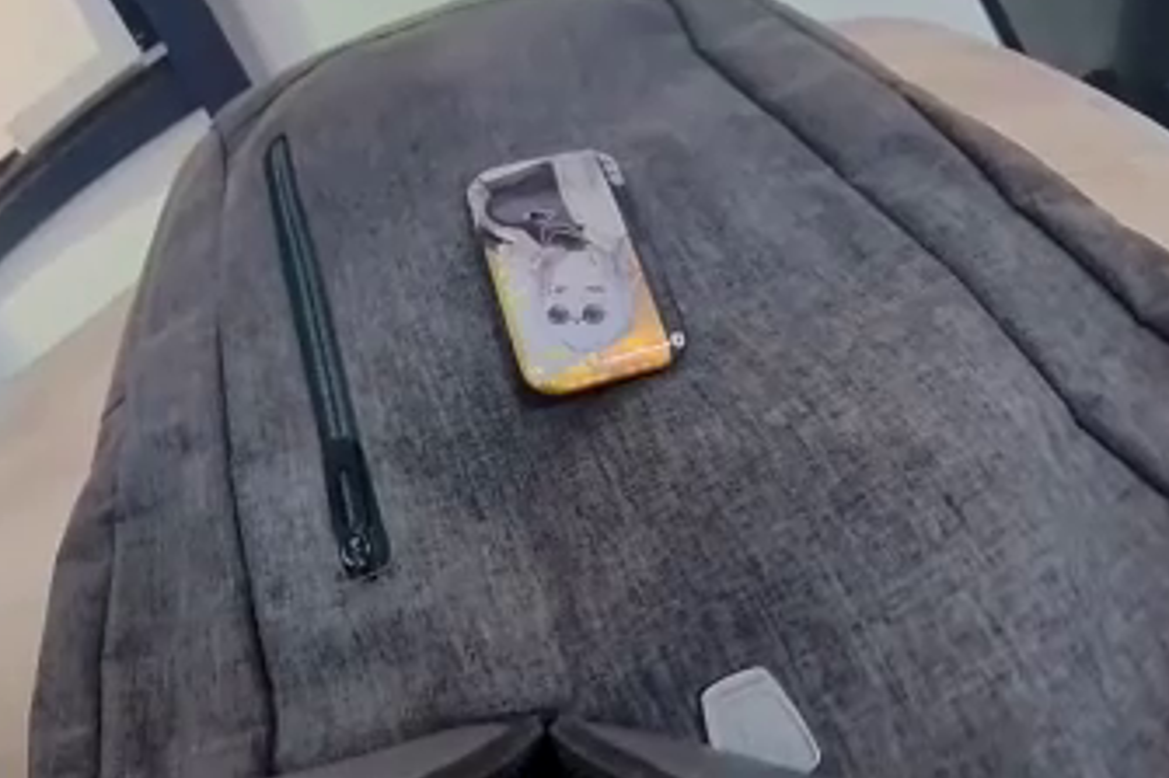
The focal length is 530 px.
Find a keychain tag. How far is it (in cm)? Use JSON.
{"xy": [577, 284], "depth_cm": 13.2}
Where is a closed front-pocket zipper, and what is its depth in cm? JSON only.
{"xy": [315, 364], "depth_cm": 14.6}
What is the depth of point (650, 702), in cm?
8.9
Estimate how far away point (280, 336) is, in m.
0.15
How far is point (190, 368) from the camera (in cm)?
15.1
